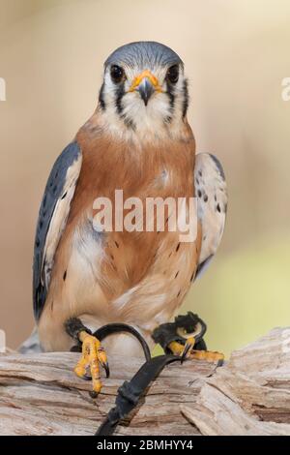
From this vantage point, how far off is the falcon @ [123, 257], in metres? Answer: ~0.553 m
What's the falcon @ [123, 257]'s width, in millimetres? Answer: ~91 mm
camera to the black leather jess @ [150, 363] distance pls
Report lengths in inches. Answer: ~19.8 in
